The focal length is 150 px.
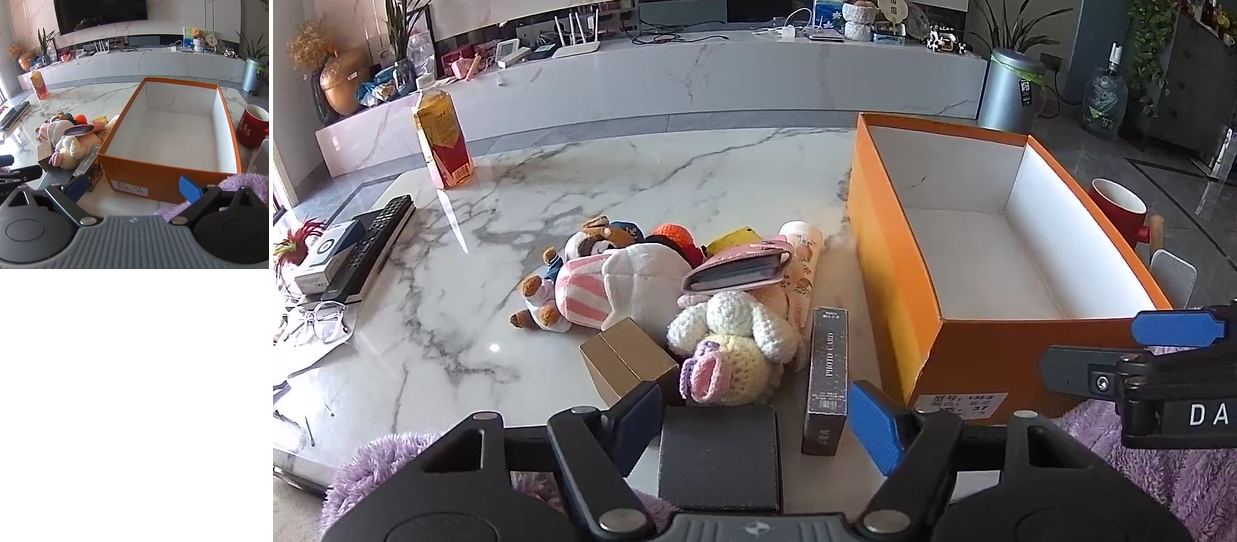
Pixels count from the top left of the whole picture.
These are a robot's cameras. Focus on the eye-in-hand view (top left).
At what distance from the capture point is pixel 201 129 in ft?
1.363

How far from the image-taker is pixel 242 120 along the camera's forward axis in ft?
1.126

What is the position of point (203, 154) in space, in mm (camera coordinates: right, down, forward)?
(171, 48, 356)

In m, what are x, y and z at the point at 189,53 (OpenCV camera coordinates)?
(0.626, -0.933, 1.513)

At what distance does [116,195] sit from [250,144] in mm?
363

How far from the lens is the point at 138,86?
38.7cm

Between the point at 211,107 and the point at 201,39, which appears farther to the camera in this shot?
the point at 201,39

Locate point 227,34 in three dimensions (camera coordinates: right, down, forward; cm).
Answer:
(117.9, -128.8, 139.0)

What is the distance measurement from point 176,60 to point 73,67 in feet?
4.387

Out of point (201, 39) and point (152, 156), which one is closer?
point (152, 156)

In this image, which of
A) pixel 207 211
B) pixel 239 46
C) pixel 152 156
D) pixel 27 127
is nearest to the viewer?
pixel 207 211

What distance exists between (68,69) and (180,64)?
146.9 cm

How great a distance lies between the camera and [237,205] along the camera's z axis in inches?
2.35

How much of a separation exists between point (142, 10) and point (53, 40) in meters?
1.367

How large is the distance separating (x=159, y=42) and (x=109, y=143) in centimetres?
199.7

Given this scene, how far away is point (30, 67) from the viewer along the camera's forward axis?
1.934m

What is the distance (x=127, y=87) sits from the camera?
65.8 centimetres

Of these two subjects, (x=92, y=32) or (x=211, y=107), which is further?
(x=92, y=32)

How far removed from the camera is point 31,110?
627 mm

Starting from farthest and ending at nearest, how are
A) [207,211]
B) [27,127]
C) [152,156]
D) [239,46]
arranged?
[239,46], [27,127], [152,156], [207,211]

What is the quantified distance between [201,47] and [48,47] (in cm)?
216.1

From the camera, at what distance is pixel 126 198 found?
28.3 cm

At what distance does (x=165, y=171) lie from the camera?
204mm
